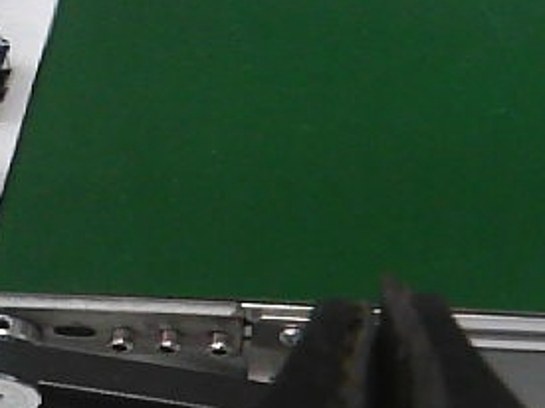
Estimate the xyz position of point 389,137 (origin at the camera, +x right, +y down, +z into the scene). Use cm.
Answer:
(4.0, -2.2, 32.7)

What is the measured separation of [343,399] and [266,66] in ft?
0.853

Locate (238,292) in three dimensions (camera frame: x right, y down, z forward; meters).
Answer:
(-0.010, 0.026, 0.293)

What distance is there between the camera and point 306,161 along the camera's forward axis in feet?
1.052

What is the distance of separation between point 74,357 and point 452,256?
0.115 meters

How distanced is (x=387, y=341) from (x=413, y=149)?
21.4 centimetres

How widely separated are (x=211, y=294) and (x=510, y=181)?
0.345 feet

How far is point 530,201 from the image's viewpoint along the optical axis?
31.2 centimetres

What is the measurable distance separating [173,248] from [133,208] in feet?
0.064

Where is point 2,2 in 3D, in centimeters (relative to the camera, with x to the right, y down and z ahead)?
(-12.1, -9.2, 45.2)

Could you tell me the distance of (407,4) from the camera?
36.2cm

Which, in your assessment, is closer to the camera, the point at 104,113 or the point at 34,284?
the point at 34,284

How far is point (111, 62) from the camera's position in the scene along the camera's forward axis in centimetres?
34.4

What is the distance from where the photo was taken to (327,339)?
10.8 centimetres

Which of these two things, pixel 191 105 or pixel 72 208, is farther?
pixel 191 105

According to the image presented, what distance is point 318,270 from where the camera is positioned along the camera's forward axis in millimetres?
298

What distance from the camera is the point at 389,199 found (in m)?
0.312

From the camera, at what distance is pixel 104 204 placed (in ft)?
1.019

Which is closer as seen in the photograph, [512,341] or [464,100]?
[512,341]

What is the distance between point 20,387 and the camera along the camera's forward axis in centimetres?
28.2

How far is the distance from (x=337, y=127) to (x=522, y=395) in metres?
0.124
